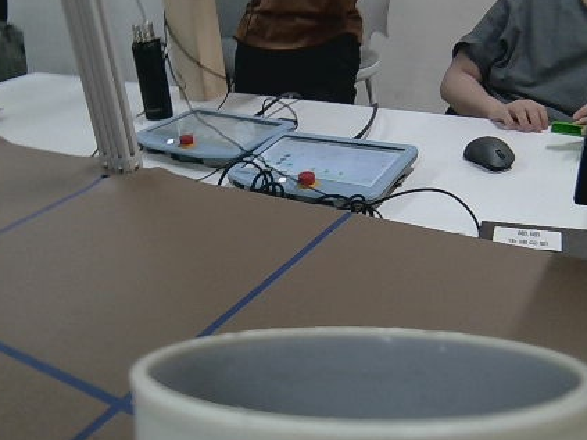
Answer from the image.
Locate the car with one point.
Not found

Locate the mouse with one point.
487,153

